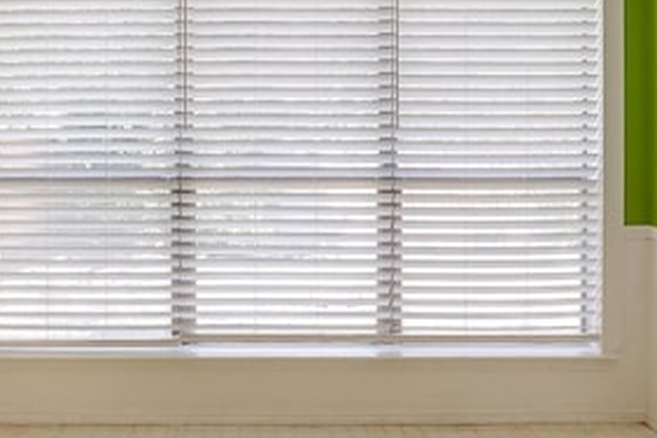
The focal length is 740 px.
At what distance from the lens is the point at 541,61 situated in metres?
3.30

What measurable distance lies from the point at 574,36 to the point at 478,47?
428 mm

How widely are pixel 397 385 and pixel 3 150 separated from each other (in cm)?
204

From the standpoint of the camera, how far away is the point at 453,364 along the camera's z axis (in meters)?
3.42

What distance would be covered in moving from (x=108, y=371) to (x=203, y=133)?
1.14 m

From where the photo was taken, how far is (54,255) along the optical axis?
10.8ft

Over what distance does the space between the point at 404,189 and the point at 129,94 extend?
4.25ft

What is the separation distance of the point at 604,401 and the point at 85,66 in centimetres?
275

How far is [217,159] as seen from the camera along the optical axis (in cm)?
328

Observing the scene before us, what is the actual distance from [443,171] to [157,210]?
1294mm

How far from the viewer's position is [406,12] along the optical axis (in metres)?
3.24

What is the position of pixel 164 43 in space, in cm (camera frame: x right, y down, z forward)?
(-73, -78, 320)

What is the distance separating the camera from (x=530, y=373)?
3.45 m

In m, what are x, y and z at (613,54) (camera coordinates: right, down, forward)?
(1.26, -0.74, 3.30)

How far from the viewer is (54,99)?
3197mm

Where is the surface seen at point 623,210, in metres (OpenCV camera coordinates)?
(1.31, -0.05, 3.40)

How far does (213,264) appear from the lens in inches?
131

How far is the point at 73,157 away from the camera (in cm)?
323
